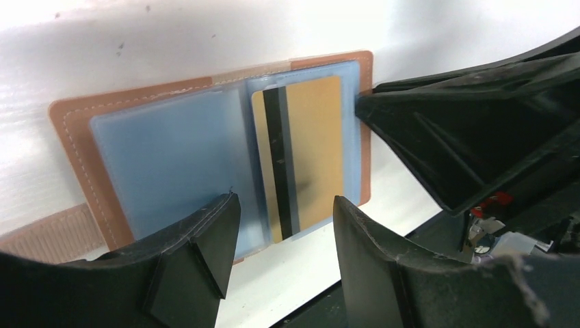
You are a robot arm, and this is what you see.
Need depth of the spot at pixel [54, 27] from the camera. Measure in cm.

9.6 centimetres

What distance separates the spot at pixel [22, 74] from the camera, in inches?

3.8 inches

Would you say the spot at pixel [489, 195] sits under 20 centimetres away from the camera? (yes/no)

yes

